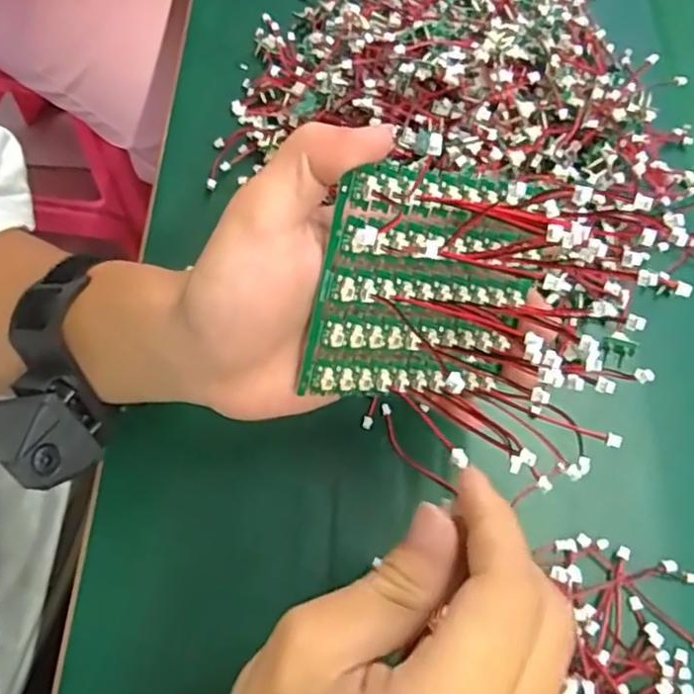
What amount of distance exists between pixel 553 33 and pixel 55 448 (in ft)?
1.11

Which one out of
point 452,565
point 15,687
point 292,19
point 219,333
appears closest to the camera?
point 452,565

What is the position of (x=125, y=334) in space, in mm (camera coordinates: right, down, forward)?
(-84, -5, 247)

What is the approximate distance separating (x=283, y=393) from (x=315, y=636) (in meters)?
0.09

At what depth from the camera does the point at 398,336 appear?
0.25 meters

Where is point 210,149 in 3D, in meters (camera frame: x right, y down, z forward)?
(-0.079, -0.114, 0.371)

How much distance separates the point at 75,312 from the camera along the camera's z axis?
26.1 cm

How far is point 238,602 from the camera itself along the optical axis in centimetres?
29.4

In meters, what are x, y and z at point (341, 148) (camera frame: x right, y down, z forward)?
(-0.002, -0.062, 0.205)

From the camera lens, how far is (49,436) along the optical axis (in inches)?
9.56

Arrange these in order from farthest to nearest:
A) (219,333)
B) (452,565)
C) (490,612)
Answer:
(219,333)
(452,565)
(490,612)

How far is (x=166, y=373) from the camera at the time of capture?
0.25 metres

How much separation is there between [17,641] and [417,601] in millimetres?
281

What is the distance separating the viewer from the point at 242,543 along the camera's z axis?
30.4 centimetres

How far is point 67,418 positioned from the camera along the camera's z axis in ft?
0.81

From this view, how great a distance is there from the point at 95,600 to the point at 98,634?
0.044ft

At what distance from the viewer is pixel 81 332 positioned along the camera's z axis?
0.854 ft

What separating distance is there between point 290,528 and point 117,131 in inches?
19.91

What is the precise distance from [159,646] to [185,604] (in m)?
0.02

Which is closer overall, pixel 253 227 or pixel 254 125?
pixel 253 227

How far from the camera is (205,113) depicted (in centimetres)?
38.3

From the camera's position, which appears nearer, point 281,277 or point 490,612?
point 490,612

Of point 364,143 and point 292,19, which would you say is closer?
point 364,143
